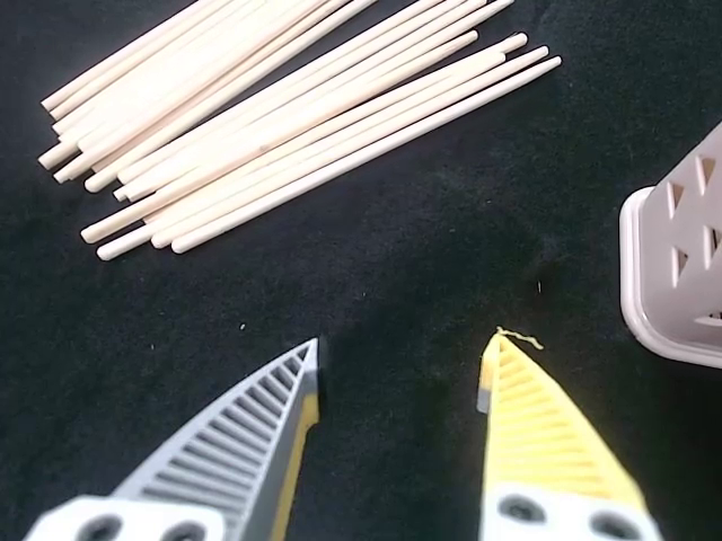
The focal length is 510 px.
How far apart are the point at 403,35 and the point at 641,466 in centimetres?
19.8

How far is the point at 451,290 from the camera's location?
0.636 feet

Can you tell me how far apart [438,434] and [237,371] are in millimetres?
73

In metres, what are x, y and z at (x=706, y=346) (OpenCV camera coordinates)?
(0.123, 0.028, 0.177)

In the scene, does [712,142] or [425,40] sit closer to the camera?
[712,142]

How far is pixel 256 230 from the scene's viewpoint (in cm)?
19.9

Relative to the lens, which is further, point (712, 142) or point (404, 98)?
point (404, 98)

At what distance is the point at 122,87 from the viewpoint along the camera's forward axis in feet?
0.71

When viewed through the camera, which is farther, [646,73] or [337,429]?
[646,73]

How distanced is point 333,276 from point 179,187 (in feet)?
0.23

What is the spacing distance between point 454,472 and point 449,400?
23 mm

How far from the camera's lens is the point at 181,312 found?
0.611ft

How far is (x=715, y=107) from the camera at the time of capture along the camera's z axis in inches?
9.13

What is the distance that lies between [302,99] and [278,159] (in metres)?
0.03

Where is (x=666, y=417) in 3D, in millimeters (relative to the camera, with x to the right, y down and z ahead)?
(112, 54, 182)

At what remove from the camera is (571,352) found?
18.8 centimetres

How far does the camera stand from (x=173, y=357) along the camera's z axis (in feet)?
0.59

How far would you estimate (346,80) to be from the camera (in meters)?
0.22

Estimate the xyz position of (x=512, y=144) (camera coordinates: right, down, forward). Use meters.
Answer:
(0.070, -0.051, 0.219)

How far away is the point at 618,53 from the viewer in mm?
240

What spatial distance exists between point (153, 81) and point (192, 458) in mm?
180
